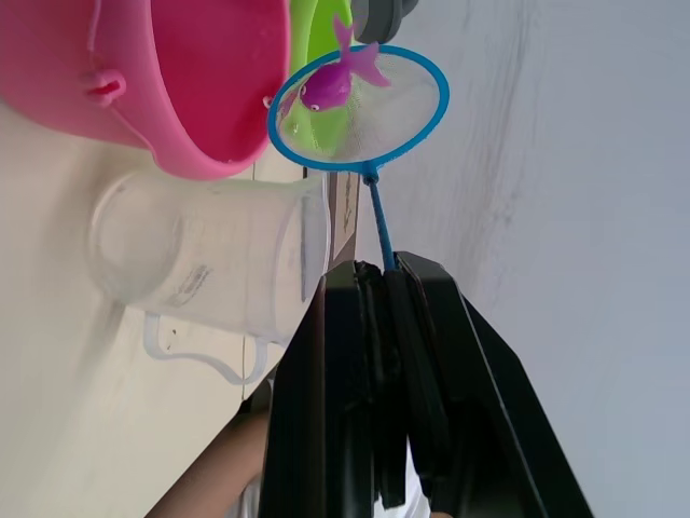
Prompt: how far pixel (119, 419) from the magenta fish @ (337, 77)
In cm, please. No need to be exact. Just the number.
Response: 23

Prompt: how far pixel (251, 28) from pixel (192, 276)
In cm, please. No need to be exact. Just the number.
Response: 12

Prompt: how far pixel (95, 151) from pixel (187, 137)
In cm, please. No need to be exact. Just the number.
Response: 9

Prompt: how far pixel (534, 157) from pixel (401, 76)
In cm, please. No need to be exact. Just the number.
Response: 60

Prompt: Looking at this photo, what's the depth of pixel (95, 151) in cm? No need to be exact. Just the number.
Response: 20

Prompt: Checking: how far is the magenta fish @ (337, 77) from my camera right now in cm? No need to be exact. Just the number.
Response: 18

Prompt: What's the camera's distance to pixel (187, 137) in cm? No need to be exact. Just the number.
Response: 14

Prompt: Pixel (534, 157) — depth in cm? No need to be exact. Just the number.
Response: 70

